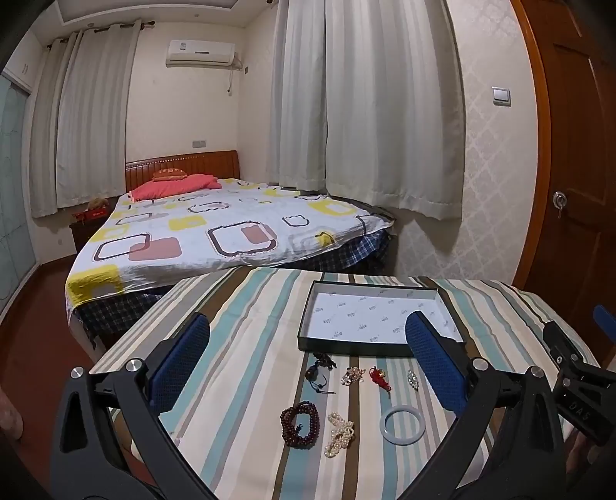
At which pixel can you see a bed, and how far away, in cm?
[216, 231], 88.9 cm

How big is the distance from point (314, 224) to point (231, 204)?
1.876 feet

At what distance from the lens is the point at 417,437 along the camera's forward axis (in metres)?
0.224

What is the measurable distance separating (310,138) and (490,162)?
1.076 meters

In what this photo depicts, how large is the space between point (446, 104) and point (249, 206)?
113.9 cm

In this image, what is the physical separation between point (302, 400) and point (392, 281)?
472 millimetres

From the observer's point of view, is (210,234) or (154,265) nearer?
(154,265)

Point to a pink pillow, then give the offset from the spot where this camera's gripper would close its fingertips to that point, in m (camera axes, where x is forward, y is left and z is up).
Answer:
[173,187], offset (1.766, 1.256, 0.602)

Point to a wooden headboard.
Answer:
[181, 167]

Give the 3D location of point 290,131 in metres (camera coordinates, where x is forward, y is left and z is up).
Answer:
(1.559, 0.125, 0.840)

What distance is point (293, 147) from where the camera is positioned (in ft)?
5.182

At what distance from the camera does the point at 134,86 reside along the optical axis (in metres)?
1.596

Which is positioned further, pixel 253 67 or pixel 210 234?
pixel 253 67

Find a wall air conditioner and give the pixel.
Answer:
[200,54]

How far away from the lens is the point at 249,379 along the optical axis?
13.25 inches

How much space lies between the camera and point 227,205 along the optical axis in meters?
1.337

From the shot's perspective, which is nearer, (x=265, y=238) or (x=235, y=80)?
(x=265, y=238)

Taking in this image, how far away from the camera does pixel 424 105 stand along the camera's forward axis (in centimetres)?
81.3

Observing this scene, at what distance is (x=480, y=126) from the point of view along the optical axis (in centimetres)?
72.4

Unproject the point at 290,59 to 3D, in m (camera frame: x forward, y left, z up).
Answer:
(1.386, 0.133, 1.438)

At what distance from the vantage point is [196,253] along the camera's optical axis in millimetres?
735
